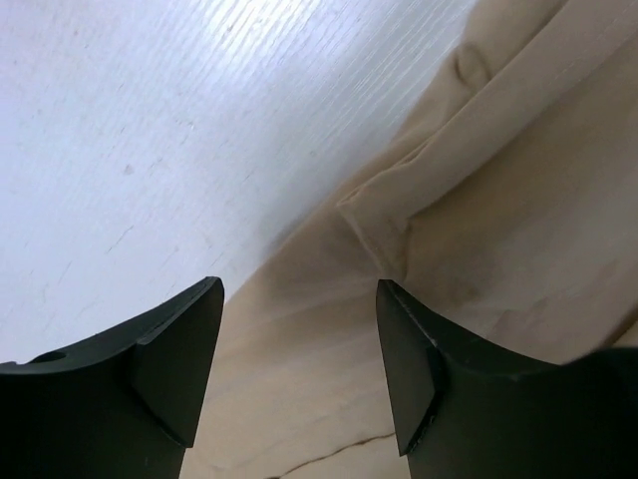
Figure out whether point (54, 338) or point (430, 177) is nearer the camera.
[A] point (54, 338) [B] point (430, 177)
[B]
Guess how far point (134, 161) is from the lens.
[A] 7 inches [B] 10 inches
[A]
Find the distance between the stitched hem at (384, 235) and the camera.
[A] 6 inches [B] 8 inches
[A]
What distance is point (399, 334) from the camera at?
[A] 4 inches [B] 3 inches [C] 7 inches [D] 12 inches
[A]
am i right that point (253, 171) is further from camera than point (58, 249)
[A] No [B] Yes
[A]
Find the distance between point (80, 27) and the camera.
[A] 3 inches [B] 6 inches
[B]
What distance separates point (399, 334) from the stitched hem at (384, 235)?
[A] 3 inches [B] 5 inches [C] 8 inches [D] 2 inches
[D]
